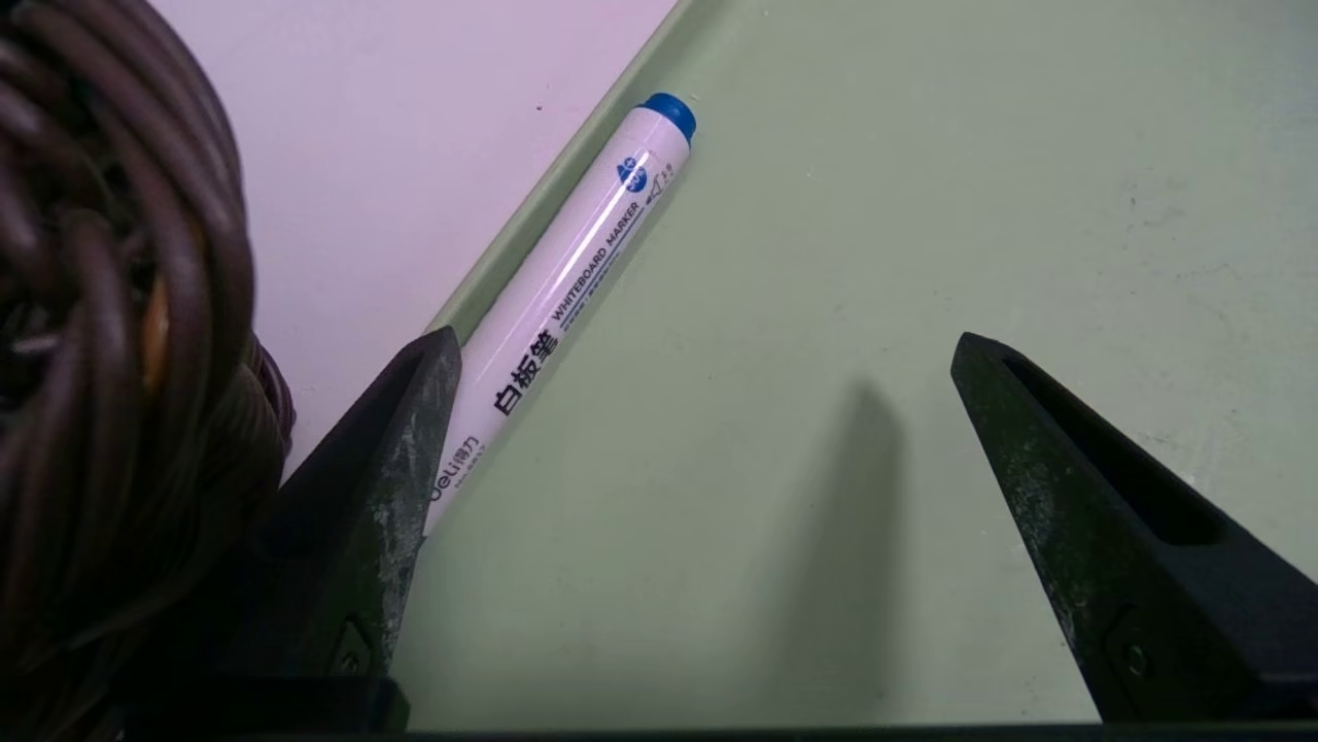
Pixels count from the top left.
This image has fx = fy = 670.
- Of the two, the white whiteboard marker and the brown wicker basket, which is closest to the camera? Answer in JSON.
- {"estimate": "brown wicker basket"}
